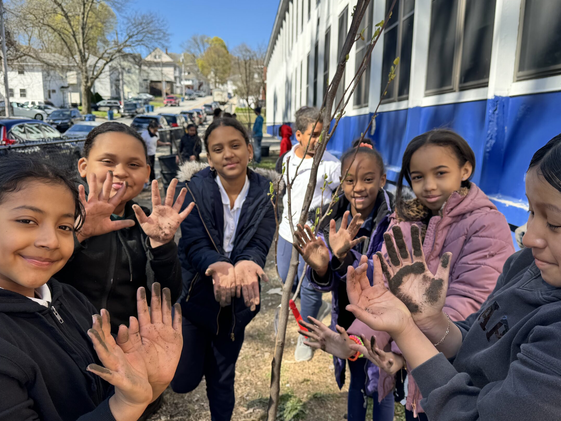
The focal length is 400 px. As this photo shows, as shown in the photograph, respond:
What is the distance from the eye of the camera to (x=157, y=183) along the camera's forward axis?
5.98 feet

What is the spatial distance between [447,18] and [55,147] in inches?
241

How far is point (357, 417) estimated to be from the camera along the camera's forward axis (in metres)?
2.33

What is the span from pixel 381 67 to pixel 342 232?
6159 mm

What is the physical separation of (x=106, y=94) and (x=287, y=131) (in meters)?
65.6

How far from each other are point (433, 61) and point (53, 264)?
5.49 metres

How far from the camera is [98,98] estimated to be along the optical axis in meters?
53.9

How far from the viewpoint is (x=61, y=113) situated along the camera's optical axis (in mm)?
30049

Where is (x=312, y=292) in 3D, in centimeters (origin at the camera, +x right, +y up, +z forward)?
(30, -76, 363)

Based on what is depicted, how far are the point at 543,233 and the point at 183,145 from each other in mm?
10243

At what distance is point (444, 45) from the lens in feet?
16.8

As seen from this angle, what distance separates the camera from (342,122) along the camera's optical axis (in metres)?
9.83

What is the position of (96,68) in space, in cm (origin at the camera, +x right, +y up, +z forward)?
(-1766, 1354, 3850)

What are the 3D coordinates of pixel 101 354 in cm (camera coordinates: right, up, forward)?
(-46, -37, 101)

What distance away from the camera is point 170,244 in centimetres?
192

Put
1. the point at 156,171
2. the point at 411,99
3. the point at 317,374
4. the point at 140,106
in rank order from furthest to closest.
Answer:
the point at 140,106 > the point at 156,171 > the point at 411,99 > the point at 317,374

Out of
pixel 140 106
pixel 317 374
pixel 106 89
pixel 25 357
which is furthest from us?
pixel 106 89

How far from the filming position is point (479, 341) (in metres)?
1.18

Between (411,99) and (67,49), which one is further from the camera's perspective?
(67,49)

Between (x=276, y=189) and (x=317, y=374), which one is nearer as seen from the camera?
(x=276, y=189)

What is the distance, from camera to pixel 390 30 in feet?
22.9

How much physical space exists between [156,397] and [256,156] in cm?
1466

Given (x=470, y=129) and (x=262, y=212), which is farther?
(x=470, y=129)
